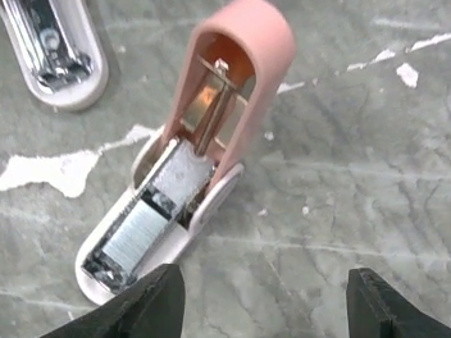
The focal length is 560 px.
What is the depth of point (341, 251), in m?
0.195
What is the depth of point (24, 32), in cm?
18.5
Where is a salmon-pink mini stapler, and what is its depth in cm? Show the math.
Position in the image: (114, 247)
Edges: (152, 137), (236, 181)
Size in pixels = √((236 - 152)² + (181 - 137)²) = 95 px
Real size ≈ 3.0 cm
Depth = focal length · real size / size in pixels = 560 · 3.0 / 95 = 17.7 cm
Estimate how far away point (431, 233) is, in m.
0.195
